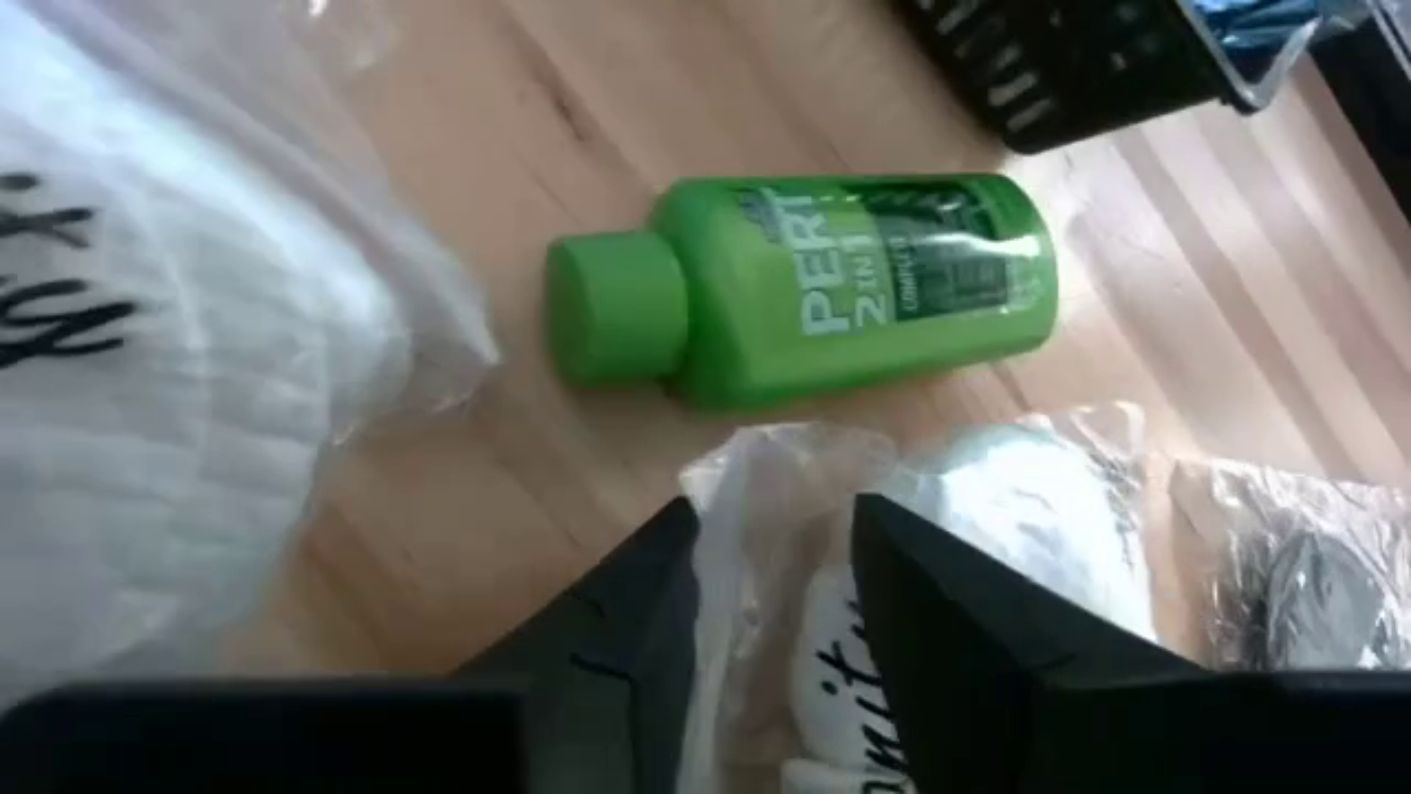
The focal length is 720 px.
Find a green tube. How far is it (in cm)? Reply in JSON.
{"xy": [810, 285], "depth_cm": 10.9}
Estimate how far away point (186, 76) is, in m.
0.074
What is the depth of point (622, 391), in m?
0.120
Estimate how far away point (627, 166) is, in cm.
12.9
